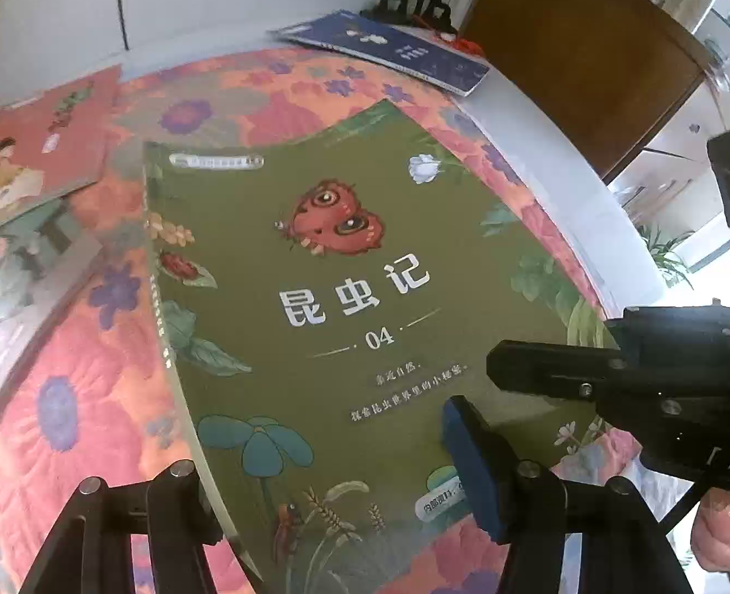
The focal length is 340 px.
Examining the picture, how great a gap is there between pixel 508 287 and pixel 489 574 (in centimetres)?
14.3

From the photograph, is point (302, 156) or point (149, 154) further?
point (302, 156)

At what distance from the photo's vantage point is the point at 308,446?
0.091 m

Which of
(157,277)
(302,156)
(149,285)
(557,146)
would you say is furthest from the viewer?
(557,146)

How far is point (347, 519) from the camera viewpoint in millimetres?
79

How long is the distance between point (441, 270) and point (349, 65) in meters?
0.242

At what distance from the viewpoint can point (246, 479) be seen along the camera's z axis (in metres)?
0.071

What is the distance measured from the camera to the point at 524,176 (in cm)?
24.5

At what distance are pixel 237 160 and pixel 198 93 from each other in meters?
0.123

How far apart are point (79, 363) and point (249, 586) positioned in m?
0.129

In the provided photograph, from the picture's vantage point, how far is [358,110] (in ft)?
0.752

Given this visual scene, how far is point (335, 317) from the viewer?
13.2 centimetres

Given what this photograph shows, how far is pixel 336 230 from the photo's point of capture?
153 mm

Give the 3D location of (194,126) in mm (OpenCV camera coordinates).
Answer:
(-117, -121, 192)

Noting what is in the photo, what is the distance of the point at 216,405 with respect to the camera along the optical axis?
0.265 ft

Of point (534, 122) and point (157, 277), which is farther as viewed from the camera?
point (534, 122)

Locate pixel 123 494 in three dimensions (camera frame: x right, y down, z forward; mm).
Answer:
(-60, 49, 57)

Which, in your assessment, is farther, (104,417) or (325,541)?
(104,417)

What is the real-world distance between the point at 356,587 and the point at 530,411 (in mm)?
85

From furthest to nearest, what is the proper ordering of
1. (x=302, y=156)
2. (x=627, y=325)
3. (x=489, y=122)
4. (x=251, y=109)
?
(x=489, y=122) > (x=251, y=109) > (x=302, y=156) > (x=627, y=325)

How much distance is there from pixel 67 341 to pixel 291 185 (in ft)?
0.466

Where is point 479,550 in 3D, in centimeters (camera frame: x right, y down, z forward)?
(5.7, 12.2, 12.3)

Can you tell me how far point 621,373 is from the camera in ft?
0.261
